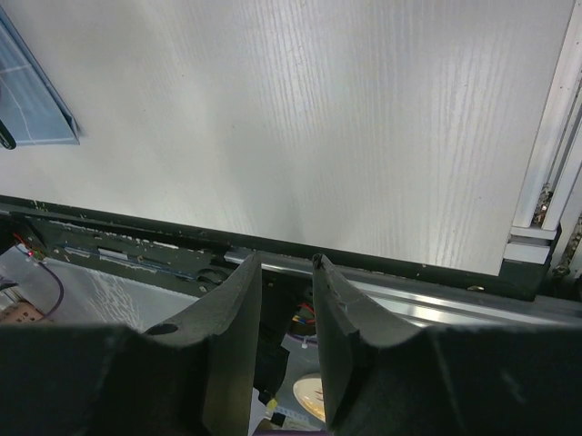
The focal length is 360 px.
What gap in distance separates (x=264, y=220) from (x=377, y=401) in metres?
0.340

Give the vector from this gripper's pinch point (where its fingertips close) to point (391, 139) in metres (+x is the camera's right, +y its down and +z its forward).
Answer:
(0.079, -0.078, 0.121)

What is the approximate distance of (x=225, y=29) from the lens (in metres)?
0.265

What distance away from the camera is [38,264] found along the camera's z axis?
769 millimetres

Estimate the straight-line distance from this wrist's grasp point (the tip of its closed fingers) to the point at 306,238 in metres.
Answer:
0.233

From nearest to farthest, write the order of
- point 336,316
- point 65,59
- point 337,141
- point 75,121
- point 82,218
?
point 336,316
point 337,141
point 65,59
point 75,121
point 82,218

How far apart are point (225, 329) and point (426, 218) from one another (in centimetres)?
26.6

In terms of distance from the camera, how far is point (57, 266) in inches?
29.05

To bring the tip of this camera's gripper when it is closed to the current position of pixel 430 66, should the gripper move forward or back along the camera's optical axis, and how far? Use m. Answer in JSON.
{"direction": "forward", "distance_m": 0.078}

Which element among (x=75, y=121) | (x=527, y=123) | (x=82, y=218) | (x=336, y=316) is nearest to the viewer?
(x=336, y=316)

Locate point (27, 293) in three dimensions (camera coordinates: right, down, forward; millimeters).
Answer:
(-735, 209, 980)

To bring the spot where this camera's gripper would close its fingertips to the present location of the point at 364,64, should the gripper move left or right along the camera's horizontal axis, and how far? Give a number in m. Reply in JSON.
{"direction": "right", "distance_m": 0.052}

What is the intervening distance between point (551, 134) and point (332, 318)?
24.2cm

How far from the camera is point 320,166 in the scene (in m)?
0.313

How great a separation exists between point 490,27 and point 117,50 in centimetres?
29.7

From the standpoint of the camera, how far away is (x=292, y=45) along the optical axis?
25.4cm

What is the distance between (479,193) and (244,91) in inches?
8.05

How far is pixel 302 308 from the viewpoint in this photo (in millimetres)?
464

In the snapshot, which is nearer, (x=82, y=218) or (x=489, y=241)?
(x=489, y=241)

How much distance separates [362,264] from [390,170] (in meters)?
0.138

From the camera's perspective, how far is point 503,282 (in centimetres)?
33.8

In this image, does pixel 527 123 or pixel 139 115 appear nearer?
pixel 527 123

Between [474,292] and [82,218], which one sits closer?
[474,292]

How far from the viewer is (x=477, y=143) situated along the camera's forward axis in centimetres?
24.8

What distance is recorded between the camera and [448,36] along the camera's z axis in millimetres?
213

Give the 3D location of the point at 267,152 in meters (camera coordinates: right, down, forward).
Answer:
(-0.021, -0.062, 0.326)

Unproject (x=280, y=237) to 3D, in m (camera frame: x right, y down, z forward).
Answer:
(-0.012, 0.021, 0.398)
